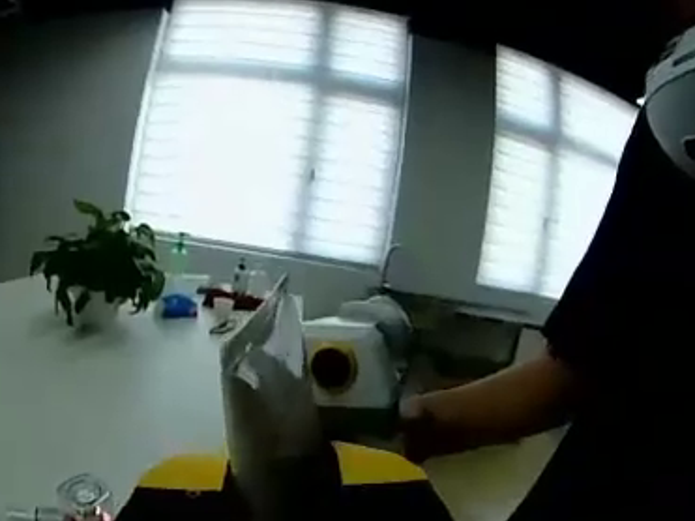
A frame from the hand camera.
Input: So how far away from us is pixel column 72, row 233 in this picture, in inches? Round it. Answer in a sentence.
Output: Pixel column 72, row 233 has a depth from the camera of 87 in.
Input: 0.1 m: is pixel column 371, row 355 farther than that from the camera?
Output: yes
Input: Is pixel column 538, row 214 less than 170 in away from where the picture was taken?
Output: yes
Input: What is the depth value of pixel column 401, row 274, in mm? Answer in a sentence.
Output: Pixel column 401, row 274 lies at roughly 2614 mm from the camera.
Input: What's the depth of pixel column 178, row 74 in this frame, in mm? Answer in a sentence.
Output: The estimated depth of pixel column 178, row 74 from the camera is 2359 mm.
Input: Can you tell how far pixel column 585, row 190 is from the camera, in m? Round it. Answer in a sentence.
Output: Looking through the camera, pixel column 585, row 190 is about 2.80 m away.
